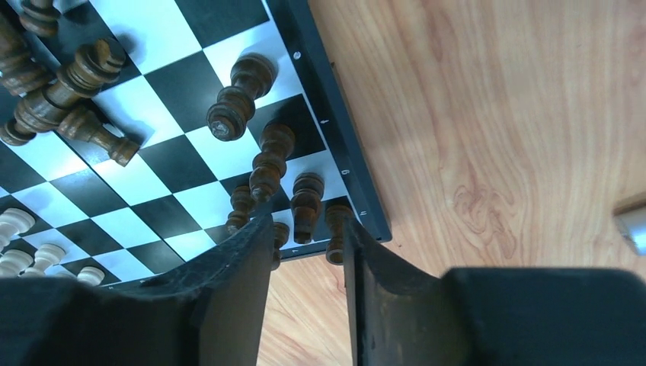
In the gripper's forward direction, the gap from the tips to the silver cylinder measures 17 millimetres.
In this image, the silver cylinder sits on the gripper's right.
